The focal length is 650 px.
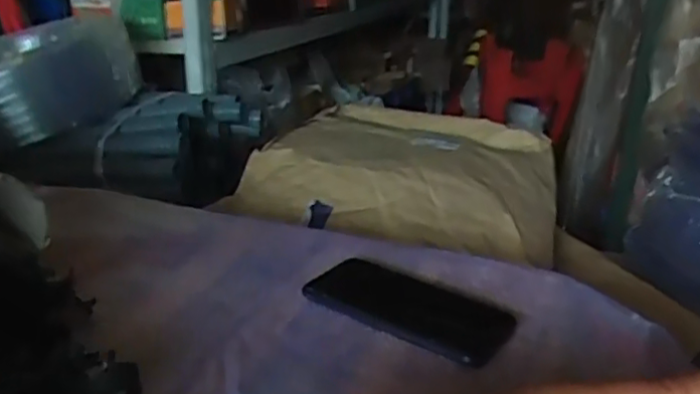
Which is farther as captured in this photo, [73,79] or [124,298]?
[73,79]

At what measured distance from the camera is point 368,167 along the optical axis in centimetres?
100.7

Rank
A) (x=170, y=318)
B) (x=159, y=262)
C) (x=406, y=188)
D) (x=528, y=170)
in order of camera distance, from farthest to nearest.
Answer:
(x=528, y=170)
(x=406, y=188)
(x=159, y=262)
(x=170, y=318)

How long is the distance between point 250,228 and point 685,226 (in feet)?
1.984

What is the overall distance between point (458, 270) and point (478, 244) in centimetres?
36.9

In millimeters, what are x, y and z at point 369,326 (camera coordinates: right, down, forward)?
(15, 100, 502)

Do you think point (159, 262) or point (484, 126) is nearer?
point (159, 262)

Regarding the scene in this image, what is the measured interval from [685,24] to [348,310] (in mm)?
858

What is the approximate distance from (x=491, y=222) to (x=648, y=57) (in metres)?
0.440

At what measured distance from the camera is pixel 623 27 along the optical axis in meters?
1.183

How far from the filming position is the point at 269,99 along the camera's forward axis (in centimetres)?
133.8

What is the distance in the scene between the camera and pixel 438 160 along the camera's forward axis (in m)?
1.141

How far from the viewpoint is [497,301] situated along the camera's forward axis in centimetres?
54.9

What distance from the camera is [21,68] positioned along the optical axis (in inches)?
39.41

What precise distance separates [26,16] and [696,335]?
117.0 cm

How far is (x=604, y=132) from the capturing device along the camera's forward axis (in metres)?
1.227

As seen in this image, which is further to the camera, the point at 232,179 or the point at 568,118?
the point at 568,118

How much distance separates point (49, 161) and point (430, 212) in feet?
1.791

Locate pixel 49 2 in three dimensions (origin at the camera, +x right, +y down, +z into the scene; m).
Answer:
(-0.483, -0.313, 1.050)

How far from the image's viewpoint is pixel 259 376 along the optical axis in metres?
0.441

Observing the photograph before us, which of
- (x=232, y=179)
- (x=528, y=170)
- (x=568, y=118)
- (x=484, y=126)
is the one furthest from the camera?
(x=568, y=118)

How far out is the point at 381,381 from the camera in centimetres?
43.6

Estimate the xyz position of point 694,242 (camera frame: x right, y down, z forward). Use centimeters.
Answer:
(46.8, 6.2, 88.7)
